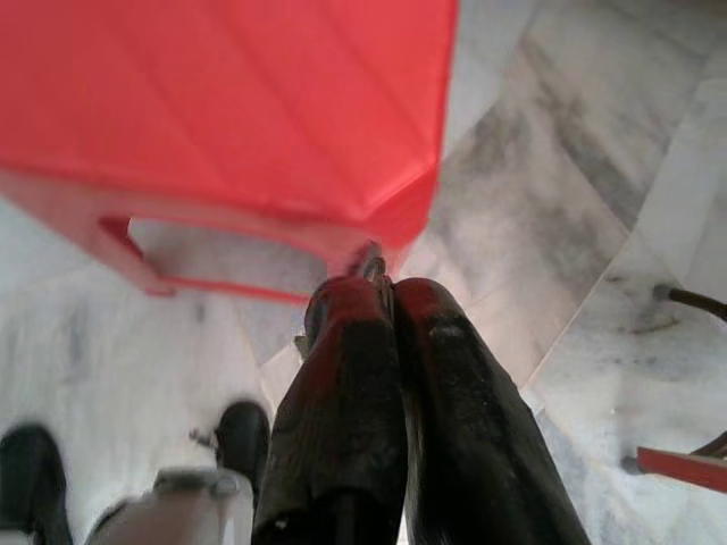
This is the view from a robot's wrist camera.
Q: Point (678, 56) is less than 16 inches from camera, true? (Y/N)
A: N
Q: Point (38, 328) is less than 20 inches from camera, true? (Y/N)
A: N
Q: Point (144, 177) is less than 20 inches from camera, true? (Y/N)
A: Y
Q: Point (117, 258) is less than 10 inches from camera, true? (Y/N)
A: N
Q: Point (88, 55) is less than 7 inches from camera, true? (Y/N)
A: N
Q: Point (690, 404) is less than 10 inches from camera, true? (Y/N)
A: N
